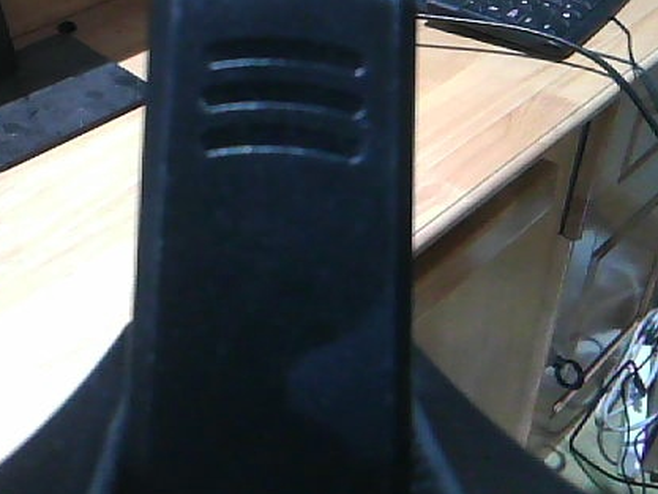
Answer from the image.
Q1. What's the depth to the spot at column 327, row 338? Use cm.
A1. 9.3 centimetres

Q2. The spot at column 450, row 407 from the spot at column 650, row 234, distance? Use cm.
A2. 110.7 centimetres

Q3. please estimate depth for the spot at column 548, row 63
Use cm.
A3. 73.3 centimetres

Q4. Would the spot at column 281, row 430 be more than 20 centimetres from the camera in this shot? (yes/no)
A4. no

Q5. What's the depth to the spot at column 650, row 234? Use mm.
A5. 1120 millimetres

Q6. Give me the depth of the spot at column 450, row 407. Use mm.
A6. 98 millimetres

